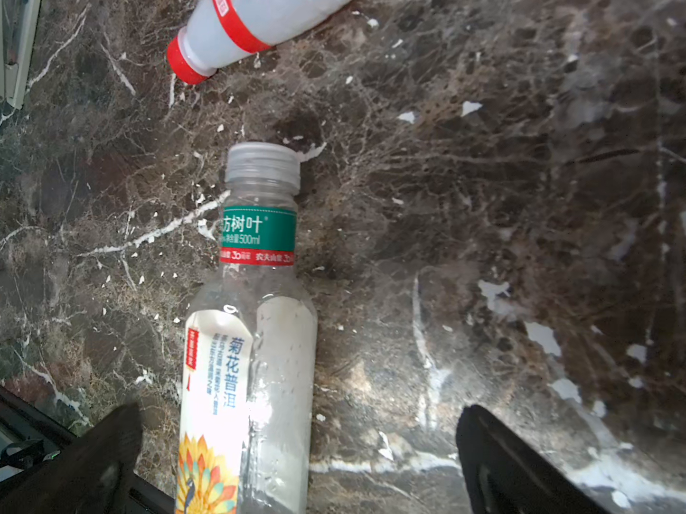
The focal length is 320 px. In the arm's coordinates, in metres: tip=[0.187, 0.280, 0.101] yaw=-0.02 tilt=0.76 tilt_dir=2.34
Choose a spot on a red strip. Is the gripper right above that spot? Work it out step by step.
Red strip: at (245, 40)
Where the gripper would land: (389, 347)
Offset right in the image ≈ -0.069 m
Offset up in the image ≈ 0.161 m
Image right, in the arm's axes = (cos(yaw), sin(yaw)) = (cos(-0.02), sin(-0.02)) = (1.000, -0.020)
Image up, in the arm's axes = (-sin(yaw), cos(yaw)) = (0.020, 1.000)
Move = offset right * image right + offset up * image up = -0.069 * (1.000, -0.020) + 0.161 * (0.020, 1.000) = (-0.066, 0.162) m
Target = tip + move = (0.187, 0.280) + (-0.066, 0.162) = (0.121, 0.442) m
Length of the move = sqrt((-0.066)^2 + 0.162^2) = 0.175 m
Lined up (within 0.02 m)? 0.175 >= 0.02, so no
